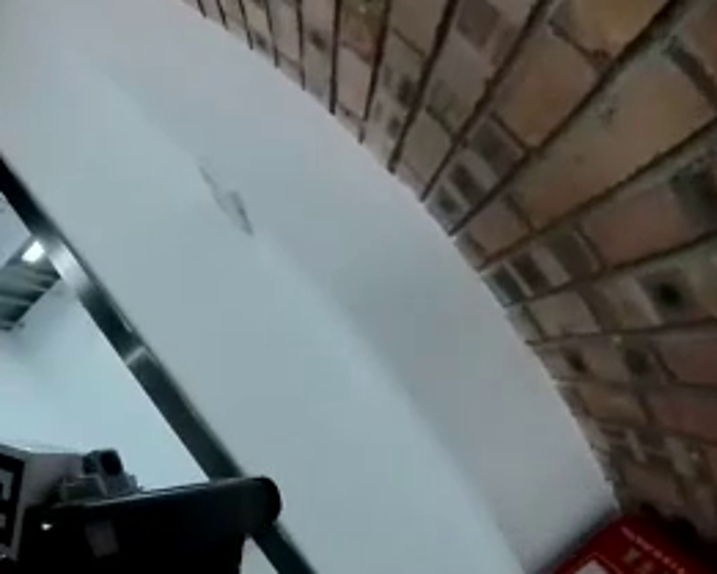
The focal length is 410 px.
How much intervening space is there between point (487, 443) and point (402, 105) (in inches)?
17.44

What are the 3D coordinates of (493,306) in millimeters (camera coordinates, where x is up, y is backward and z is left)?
(-22, -623, -186)

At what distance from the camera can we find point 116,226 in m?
0.751

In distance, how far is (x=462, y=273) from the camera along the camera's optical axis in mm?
626

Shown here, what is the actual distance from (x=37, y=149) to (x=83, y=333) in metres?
3.356

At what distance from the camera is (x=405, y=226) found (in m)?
0.631

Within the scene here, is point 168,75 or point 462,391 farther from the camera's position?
point 168,75

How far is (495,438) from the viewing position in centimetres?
60.0

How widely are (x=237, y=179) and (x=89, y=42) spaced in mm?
504

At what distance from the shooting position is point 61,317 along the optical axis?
3.421 m

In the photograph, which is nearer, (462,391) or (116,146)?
(462,391)

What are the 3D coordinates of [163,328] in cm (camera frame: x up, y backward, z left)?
(-6.8, -73.0, 35.9)

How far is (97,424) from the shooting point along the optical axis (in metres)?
3.260

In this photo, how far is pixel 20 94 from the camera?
2.541 ft

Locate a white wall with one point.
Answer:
[284, 276]

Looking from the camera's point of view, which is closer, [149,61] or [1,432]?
[149,61]

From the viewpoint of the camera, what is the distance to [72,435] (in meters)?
3.140

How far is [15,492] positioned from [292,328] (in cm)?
61.3
